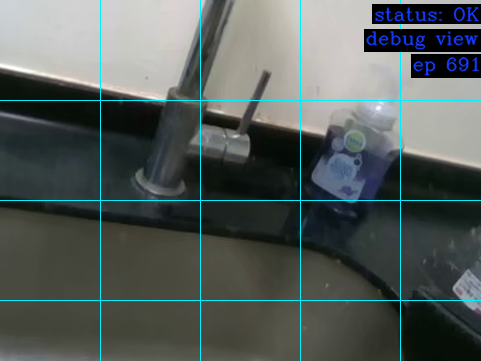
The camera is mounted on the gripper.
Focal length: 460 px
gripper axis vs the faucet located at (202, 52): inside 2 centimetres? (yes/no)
No.
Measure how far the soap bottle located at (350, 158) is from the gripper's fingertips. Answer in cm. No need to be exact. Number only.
42
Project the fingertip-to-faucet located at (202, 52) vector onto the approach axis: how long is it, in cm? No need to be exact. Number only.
30
